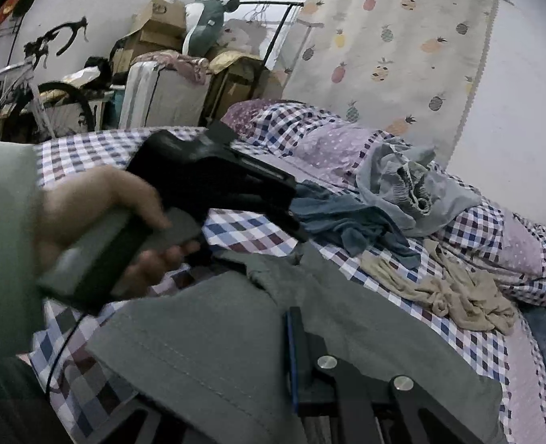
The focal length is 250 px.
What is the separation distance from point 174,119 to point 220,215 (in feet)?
3.520

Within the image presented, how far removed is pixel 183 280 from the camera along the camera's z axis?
24.9 cm

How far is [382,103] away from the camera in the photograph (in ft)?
3.812

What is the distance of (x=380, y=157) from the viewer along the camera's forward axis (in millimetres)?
767

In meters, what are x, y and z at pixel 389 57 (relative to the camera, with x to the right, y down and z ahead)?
(0.640, -0.960, 1.057)

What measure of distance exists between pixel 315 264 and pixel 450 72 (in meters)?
1.388

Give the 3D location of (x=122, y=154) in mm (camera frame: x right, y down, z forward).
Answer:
(-351, -167, 485)

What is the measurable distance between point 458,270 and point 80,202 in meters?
0.768

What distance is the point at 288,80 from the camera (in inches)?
56.02

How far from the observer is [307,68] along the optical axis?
1.337 metres

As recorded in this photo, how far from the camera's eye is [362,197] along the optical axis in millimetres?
734

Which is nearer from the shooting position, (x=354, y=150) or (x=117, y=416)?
(x=117, y=416)

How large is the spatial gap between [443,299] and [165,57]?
1436 mm

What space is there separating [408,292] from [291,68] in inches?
59.96

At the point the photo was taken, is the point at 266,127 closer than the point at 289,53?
Yes

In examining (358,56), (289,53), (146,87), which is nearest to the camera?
(146,87)

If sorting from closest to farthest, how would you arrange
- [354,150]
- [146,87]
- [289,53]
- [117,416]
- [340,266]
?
[117,416], [340,266], [354,150], [146,87], [289,53]

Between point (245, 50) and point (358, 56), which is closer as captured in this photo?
point (358, 56)

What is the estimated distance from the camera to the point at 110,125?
1277mm

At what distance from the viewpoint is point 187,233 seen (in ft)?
0.574

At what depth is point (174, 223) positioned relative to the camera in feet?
0.554

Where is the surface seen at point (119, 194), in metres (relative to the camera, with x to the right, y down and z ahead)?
(-0.098, -0.020, 0.135)

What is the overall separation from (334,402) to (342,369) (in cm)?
1.5
